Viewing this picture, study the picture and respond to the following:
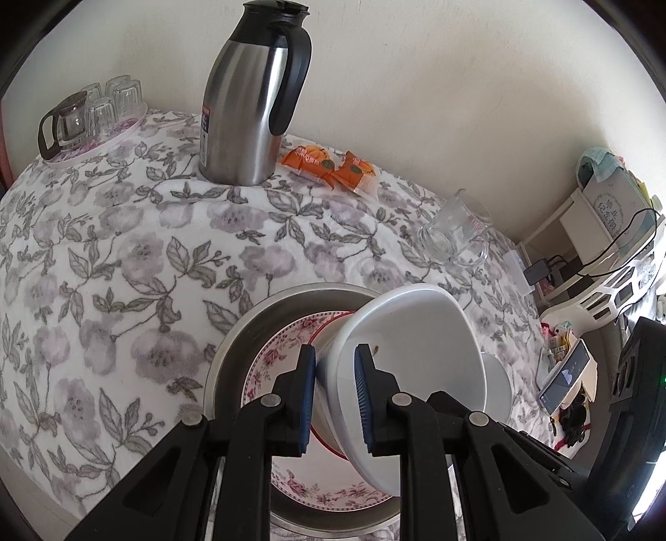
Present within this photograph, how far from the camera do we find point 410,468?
48 mm

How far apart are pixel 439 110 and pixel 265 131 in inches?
14.56

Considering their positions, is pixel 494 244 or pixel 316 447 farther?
pixel 494 244

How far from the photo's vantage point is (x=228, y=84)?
0.213 meters

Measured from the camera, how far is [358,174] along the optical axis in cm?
38.9

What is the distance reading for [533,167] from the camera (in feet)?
1.474

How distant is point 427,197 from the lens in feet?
1.697

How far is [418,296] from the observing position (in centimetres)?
15.0

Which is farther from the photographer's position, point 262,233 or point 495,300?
point 495,300

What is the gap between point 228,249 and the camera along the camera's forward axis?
0.287 m

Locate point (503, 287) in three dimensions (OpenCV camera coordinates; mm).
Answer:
(374, 2, 468)

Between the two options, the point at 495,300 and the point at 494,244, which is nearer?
the point at 495,300

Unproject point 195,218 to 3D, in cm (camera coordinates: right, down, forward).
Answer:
(-17.5, -8.7, 28.5)

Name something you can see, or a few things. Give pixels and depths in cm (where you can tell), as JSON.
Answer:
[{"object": "steel thermos jug", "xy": [250, 104], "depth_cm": 23.9}, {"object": "smaller white bowl", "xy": [498, 383], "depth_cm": 28.3}, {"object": "grey metal dish", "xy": [233, 346], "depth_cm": 18.4}, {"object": "large white bowl", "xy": [416, 354], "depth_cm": 17.2}, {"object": "floral plate", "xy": [275, 358], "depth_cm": 20.6}, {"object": "glass mug", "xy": [458, 233]}]

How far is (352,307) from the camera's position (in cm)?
24.4

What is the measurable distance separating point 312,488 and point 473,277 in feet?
1.424

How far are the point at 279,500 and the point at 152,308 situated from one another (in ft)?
0.719

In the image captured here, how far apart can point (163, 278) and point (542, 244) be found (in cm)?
95.2
